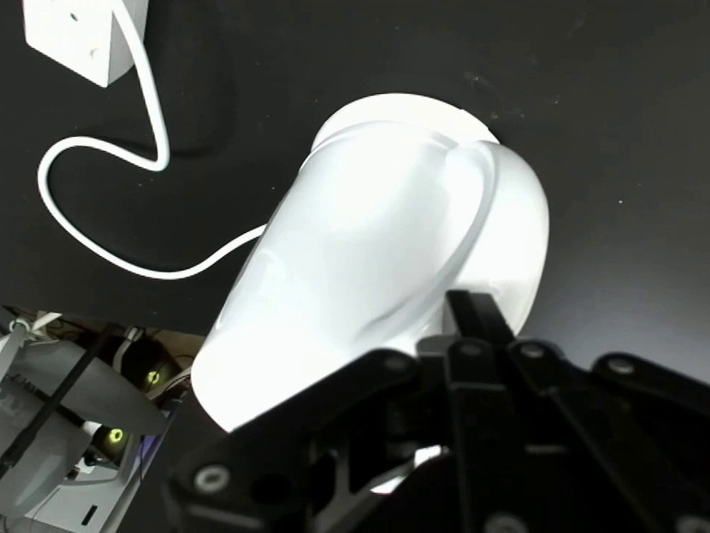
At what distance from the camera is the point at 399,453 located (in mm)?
123

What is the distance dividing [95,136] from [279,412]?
0.38 meters

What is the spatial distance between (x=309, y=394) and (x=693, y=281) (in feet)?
1.05

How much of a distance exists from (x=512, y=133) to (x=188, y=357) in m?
2.47

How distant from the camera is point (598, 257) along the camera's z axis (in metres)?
0.35

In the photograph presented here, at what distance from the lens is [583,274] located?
0.36 metres

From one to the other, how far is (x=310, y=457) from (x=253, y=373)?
0.390 ft

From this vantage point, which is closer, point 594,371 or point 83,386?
point 594,371

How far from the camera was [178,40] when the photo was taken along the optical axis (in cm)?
32.8

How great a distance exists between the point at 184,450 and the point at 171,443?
0.03 meters

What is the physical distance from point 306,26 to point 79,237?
1.111ft

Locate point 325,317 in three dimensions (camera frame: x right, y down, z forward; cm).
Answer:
(-1.1, 1.9, 20.5)

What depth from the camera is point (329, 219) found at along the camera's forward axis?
235mm

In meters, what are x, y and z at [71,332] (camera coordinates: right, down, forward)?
(-1.334, 0.313, 2.608)

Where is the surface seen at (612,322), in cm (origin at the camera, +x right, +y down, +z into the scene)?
(18.6, 4.0, 38.6)

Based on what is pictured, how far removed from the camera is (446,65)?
0.938ft

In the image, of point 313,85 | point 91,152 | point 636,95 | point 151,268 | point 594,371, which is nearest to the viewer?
point 594,371

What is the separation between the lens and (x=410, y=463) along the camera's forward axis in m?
0.12

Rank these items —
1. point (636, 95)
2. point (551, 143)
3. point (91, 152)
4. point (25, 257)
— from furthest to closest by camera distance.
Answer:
point (25, 257) → point (91, 152) → point (551, 143) → point (636, 95)

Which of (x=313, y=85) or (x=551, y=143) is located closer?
(x=551, y=143)

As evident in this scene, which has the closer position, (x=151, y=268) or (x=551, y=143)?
(x=551, y=143)

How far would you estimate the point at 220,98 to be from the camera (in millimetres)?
349

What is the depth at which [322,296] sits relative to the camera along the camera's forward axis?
0.21 metres
